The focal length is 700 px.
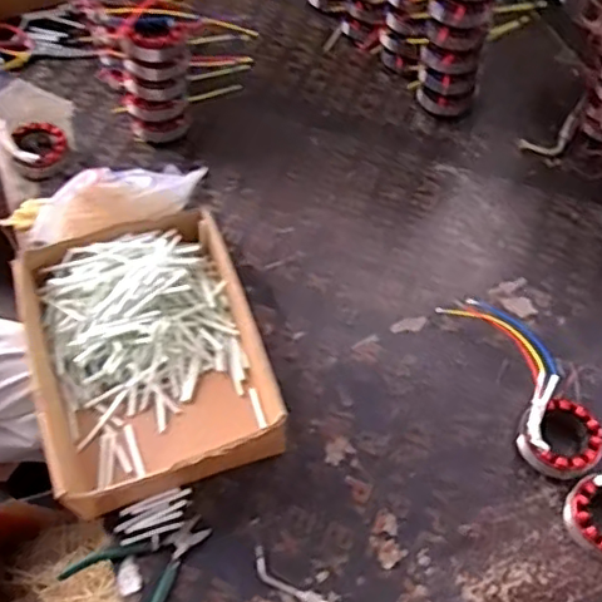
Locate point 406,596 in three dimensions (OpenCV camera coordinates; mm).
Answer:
(109, 304, 722)

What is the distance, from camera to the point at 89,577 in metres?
1.073

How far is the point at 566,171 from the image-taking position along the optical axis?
3.394 feet

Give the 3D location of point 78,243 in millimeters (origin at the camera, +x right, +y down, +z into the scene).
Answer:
(-274, -70, 864)

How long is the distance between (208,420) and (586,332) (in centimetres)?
48.3

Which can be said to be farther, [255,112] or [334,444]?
[255,112]

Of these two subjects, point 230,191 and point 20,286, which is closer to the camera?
point 20,286

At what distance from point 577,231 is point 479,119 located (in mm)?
248

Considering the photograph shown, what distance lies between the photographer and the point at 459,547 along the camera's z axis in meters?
0.749

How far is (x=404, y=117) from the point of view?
3.640 ft

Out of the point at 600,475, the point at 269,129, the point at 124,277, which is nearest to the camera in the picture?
the point at 600,475

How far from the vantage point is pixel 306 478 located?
0.789 meters

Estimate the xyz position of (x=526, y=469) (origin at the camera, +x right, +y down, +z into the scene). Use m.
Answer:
(0.254, 0.190, 0.794)

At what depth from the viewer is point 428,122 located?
110.0 cm

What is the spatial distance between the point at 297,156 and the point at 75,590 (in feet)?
2.422

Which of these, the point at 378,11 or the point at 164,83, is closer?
the point at 164,83

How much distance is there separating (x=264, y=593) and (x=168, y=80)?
66.9 cm

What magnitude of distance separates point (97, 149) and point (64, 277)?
295 millimetres

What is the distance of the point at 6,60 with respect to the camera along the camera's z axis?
110.9cm

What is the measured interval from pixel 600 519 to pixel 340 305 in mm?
389

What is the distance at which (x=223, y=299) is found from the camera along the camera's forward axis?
2.851 feet

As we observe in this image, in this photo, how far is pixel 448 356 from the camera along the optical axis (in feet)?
2.885

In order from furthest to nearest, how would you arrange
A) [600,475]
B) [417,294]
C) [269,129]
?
[269,129], [417,294], [600,475]
